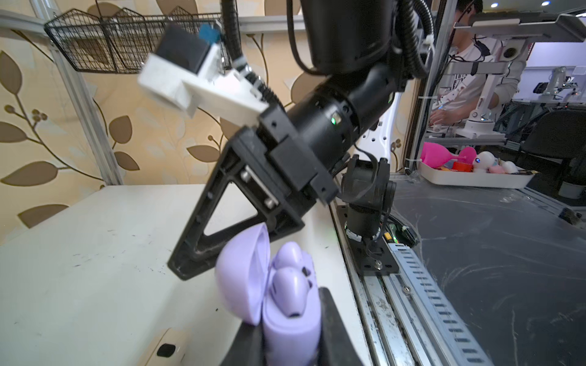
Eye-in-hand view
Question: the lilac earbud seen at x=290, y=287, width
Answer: Roughly 0.015 metres.

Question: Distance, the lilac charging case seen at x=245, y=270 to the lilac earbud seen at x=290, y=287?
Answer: Around 0.018 metres, point to point.

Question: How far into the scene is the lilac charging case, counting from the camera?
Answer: Maybe 0.074 metres.

